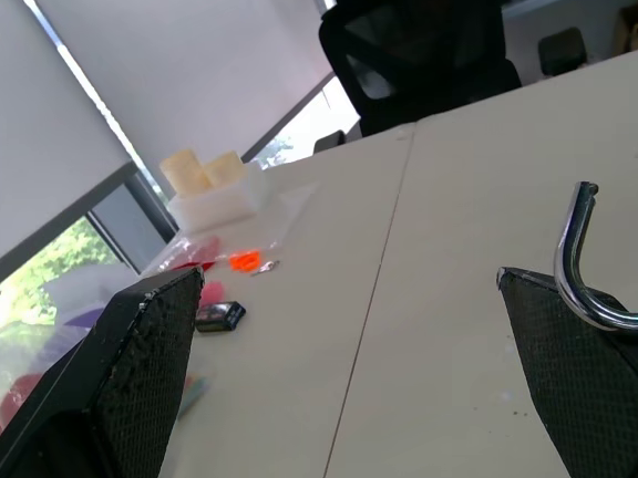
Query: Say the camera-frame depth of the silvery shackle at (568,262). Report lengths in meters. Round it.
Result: 0.07 meters.
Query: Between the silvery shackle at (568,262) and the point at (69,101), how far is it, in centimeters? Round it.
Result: Roughly 93 centimeters in a straight line.
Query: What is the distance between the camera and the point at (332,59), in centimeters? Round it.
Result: About 116 centimeters from the camera.
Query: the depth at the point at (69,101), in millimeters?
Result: It's about 806 millimeters away.
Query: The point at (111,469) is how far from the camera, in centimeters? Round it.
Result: About 6 centimeters.
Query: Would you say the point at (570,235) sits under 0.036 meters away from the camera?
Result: No
